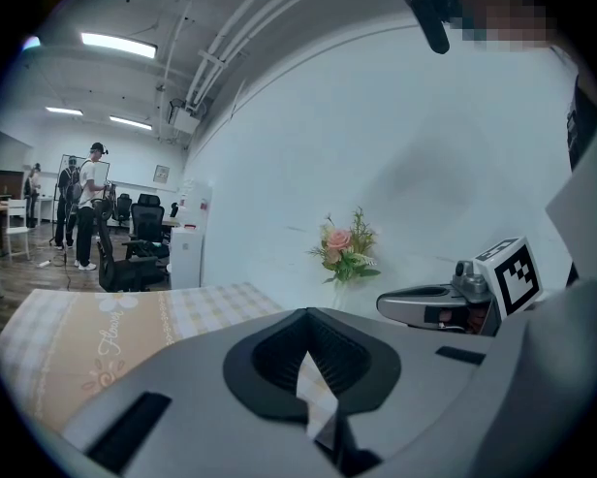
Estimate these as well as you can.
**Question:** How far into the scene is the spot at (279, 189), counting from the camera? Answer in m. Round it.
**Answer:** Approximately 0.62 meters.

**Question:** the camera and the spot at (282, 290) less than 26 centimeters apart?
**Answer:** Nope.

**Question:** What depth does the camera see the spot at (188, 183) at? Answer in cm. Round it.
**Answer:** 124 centimeters or so.

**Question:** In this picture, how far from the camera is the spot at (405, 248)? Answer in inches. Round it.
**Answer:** Close to 12 inches.

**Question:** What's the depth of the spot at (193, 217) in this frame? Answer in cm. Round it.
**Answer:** Depth: 139 centimeters.

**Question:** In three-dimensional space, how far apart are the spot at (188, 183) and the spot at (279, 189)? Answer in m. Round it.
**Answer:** My estimate is 1.26 meters.

